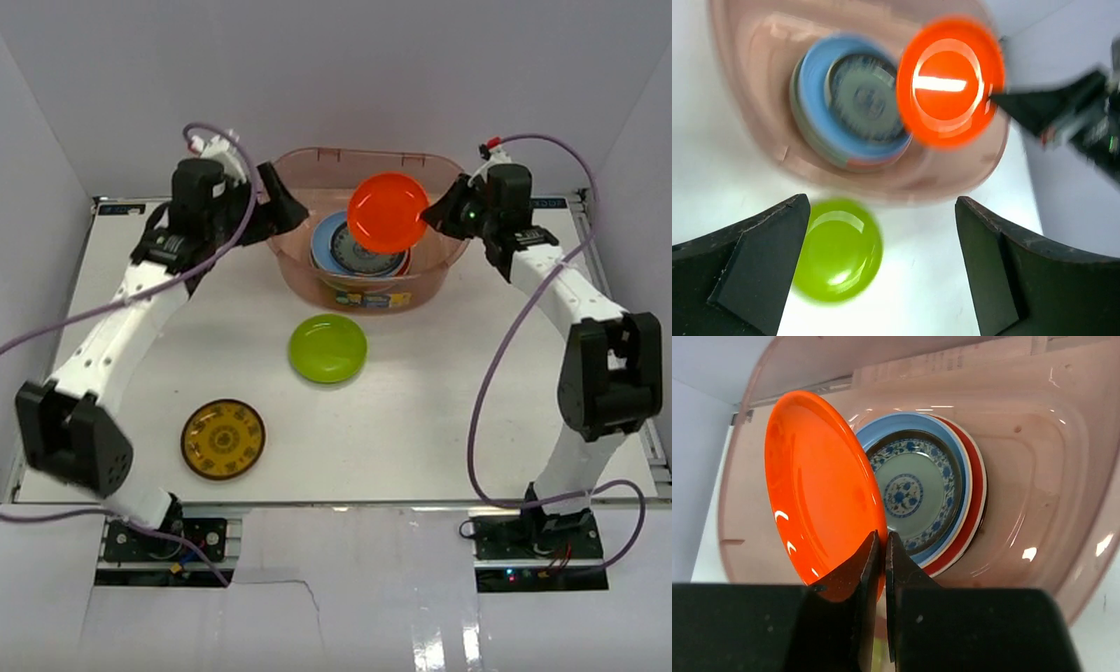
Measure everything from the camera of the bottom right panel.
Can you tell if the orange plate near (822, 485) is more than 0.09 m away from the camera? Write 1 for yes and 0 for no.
1
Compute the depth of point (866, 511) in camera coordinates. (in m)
0.176 m or so.
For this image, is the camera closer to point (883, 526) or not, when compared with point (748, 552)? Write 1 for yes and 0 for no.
1
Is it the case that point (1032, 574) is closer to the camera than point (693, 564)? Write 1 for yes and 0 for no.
1
